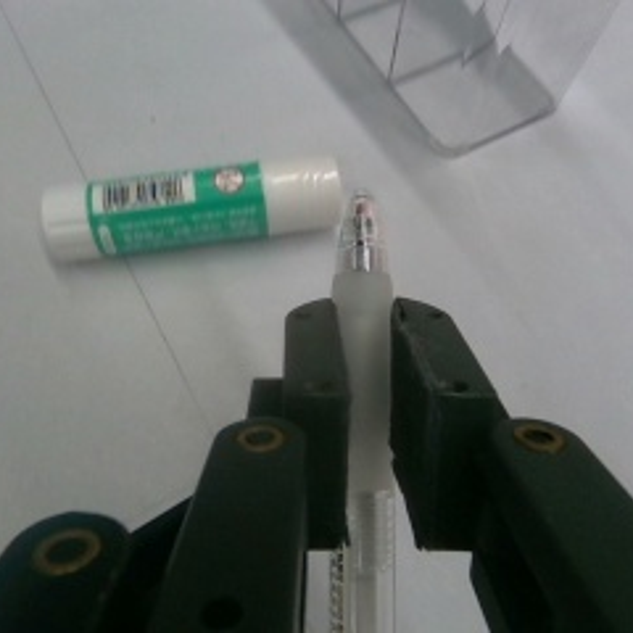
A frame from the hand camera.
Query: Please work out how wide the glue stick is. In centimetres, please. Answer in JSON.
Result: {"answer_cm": 2.4}
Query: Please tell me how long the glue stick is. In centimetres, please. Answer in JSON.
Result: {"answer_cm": 9.6}
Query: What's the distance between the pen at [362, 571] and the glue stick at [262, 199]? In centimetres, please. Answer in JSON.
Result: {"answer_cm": 12.5}
